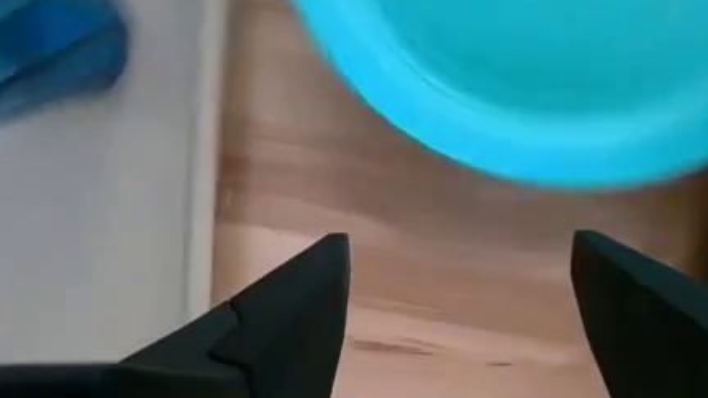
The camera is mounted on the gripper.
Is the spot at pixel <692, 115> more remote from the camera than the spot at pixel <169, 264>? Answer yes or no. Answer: no
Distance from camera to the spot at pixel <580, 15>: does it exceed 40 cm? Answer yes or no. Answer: no
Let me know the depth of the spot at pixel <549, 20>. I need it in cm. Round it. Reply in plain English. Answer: Estimated at 22 cm.
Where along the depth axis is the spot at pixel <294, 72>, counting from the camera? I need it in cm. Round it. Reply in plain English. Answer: The depth is 24 cm.
